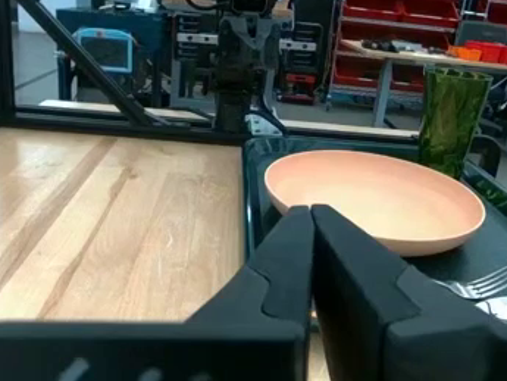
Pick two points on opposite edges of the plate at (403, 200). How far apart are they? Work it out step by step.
True span ≈ 23.3 cm
Opposite edges: (273, 162), (473, 231)
Apparent span = √((473 - 273)² + (231 - 162)²) = 212 px
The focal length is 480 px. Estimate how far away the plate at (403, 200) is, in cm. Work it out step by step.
Depth = focal length · true span / apparent span = 480 · 23.3 / 212 = 52.8 cm
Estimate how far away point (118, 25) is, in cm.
253.2
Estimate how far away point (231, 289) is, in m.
0.07
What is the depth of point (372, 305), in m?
0.06
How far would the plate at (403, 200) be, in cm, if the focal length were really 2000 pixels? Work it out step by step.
Depth = focal length · true span / apparent span = 2000 · 23.3 / 212 = 219.8 cm
